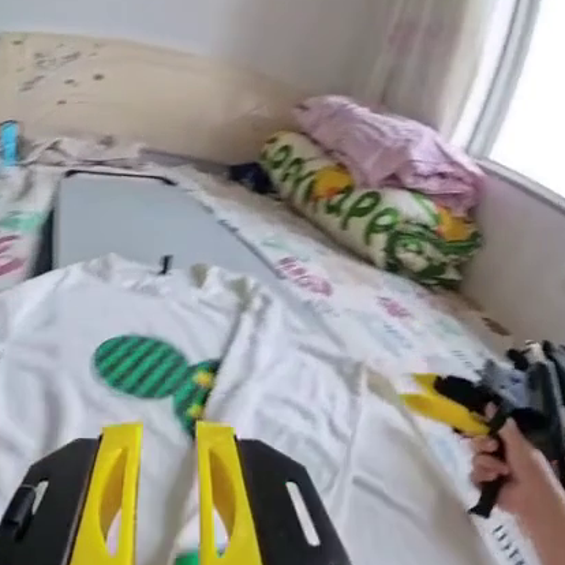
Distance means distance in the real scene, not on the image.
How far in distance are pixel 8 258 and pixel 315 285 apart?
1039 mm

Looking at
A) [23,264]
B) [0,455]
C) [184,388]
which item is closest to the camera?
[0,455]

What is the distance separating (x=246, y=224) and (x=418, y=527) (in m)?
1.622

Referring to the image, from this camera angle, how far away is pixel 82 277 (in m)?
0.871

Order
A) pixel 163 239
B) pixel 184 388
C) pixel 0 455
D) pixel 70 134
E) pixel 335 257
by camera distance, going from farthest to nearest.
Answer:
pixel 70 134
pixel 335 257
pixel 163 239
pixel 184 388
pixel 0 455

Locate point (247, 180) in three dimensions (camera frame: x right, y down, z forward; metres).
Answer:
(-0.241, -0.800, 3.069)

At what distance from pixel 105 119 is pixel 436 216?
2.486m

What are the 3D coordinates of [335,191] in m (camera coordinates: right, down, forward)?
(0.334, -0.564, 2.456)

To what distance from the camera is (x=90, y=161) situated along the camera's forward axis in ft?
7.952

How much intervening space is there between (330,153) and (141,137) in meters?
1.508

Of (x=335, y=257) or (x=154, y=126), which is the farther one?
(x=154, y=126)

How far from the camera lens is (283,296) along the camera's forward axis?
1.164 meters

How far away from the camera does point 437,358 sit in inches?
54.11

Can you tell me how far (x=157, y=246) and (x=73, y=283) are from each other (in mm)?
426

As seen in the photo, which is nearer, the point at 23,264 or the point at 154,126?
the point at 23,264

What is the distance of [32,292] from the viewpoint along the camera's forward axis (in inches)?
28.50

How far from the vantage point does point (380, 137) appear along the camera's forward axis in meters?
2.331

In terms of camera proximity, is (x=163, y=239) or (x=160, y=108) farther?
(x=160, y=108)

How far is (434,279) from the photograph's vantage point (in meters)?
2.472

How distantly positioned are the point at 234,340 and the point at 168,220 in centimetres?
89.6

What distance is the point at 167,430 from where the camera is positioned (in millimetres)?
537

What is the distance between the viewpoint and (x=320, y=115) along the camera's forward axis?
280.9 centimetres

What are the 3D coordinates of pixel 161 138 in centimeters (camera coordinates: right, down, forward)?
(-92.2, -125.6, 313.2)
